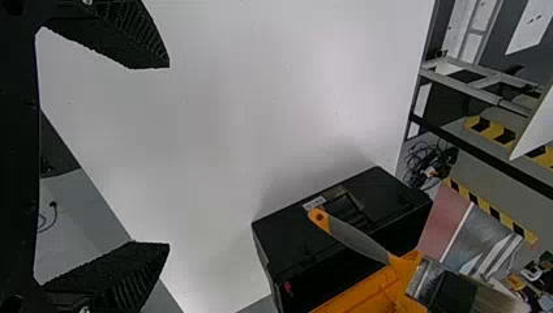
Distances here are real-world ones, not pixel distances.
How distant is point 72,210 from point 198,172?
108.7cm

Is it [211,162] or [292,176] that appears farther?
[292,176]

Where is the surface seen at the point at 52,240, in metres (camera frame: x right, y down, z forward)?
(-0.988, 0.378, 1.237)

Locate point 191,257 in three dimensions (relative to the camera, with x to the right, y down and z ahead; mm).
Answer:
(-166, 200, 549)

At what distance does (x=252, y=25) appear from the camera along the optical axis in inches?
14.30

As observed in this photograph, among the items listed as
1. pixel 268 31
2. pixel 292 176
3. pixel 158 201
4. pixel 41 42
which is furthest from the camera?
pixel 292 176

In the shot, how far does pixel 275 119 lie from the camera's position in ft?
1.514

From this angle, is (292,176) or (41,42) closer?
(41,42)

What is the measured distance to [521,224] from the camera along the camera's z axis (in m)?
2.161

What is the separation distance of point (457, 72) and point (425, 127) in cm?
49.0

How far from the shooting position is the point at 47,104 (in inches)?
12.18

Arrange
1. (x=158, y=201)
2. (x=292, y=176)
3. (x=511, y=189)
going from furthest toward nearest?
(x=511, y=189)
(x=292, y=176)
(x=158, y=201)

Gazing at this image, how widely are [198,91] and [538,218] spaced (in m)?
2.658

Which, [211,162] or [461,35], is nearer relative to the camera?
[211,162]

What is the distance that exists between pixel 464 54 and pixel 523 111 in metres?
0.769

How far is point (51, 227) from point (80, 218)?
0.108 metres

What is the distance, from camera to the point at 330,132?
538 mm

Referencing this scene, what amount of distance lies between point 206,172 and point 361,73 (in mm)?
315

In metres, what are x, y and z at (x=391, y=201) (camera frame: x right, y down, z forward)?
(0.232, 0.093, 0.567)

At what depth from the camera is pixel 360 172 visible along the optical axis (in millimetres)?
656

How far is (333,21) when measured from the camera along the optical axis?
1.355 feet

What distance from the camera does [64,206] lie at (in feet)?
3.864

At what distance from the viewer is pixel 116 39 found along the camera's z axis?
0.129 meters
